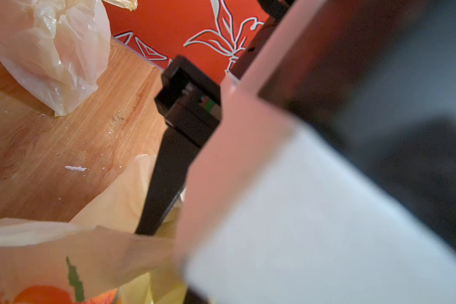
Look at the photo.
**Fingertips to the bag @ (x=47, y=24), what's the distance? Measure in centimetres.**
35.6 centimetres from the fingertips.

